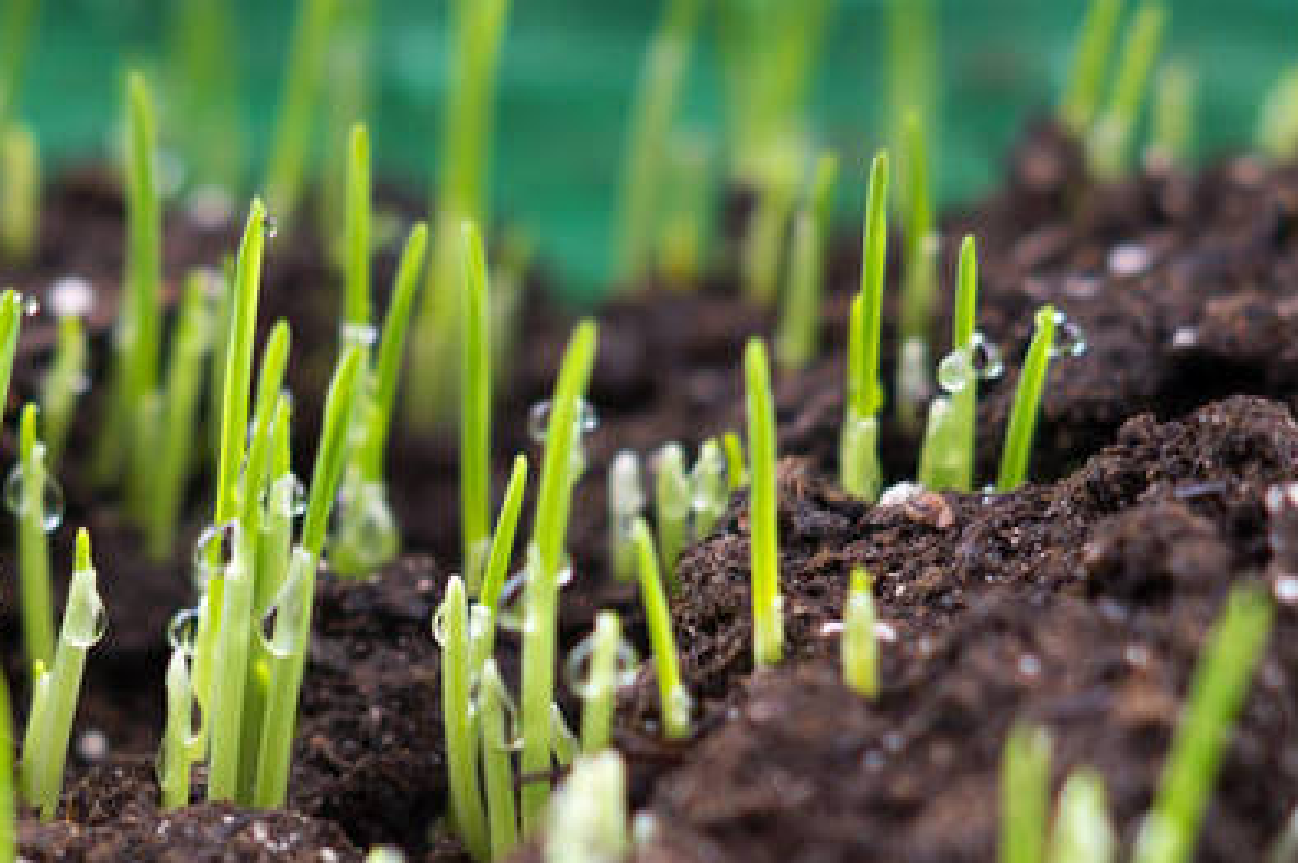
<question>Which of the spot at pixel (930, 835) and the young shoot located at (864, 347) is at the greater distance from the camera?</question>
<answer>the young shoot located at (864, 347)</answer>
<question>Next, the distance between the green sprout located at (551, 564) and the young shoot located at (864, 347).</question>
<answer>0.037m</answer>
<question>Distance from the spot at pixel (1243, 838) to the spot at pixel (930, 835)?</question>
<answer>0.018m</answer>
<question>Measure how far the spot at pixel (910, 848) and the spot at pixel (1069, 699) are from each other.</question>
<answer>0.013m</answer>
<question>How far is the green sprout located at (551, 564) from where the picture was taken?</question>
<answer>0.208m</answer>
